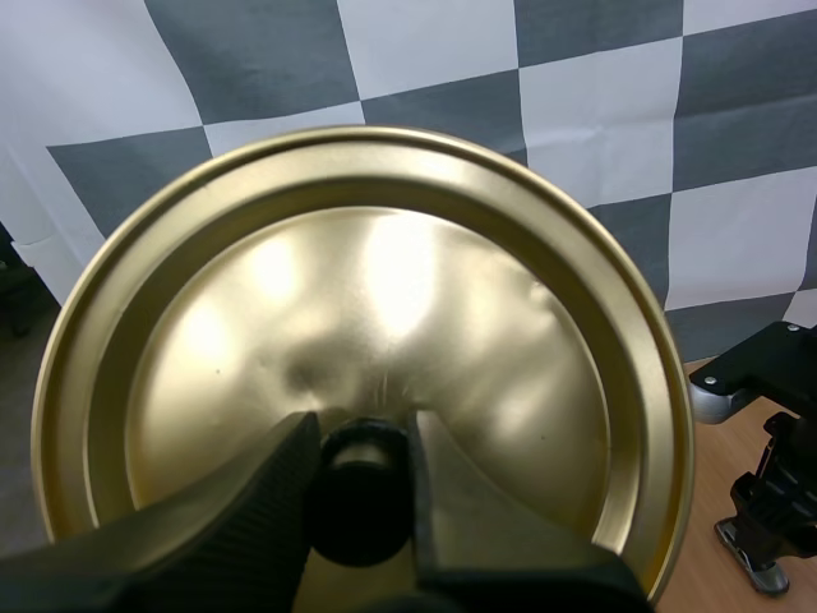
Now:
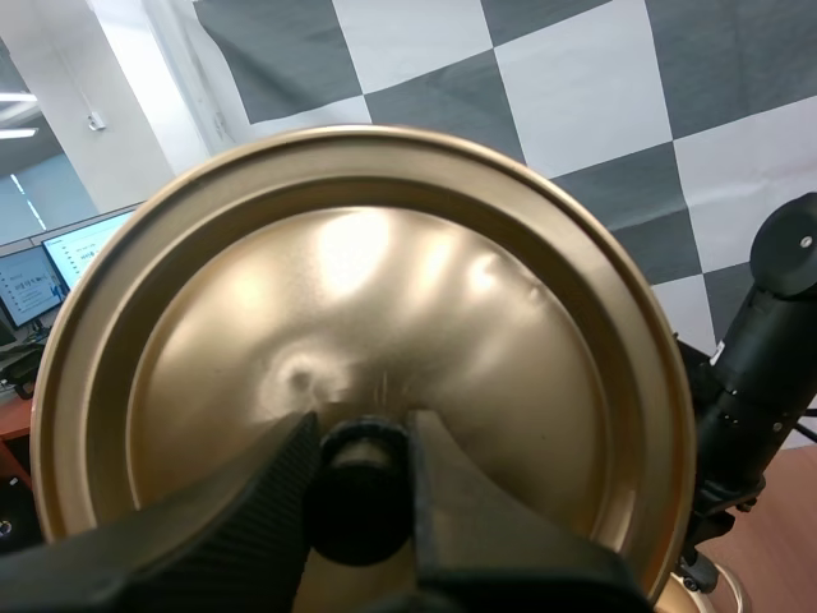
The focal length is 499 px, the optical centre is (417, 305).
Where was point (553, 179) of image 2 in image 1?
[384, 97]
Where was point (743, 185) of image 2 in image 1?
[581, 130]
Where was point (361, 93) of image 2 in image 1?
out of view
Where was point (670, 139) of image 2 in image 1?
[516, 67]
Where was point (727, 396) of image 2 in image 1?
hidden
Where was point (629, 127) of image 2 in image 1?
[474, 44]
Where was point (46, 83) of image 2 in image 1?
out of view
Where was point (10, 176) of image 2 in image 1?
out of view
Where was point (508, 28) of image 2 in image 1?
out of view
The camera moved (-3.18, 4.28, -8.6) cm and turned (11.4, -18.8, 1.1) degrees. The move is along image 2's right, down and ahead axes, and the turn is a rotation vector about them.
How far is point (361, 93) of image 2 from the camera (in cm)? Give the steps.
In image 1: out of view, so can't triangulate
Estimated depth: about 59.3 cm
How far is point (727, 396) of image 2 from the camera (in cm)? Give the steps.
In image 1: hidden, so can't triangulate
Estimated depth: about 29.9 cm
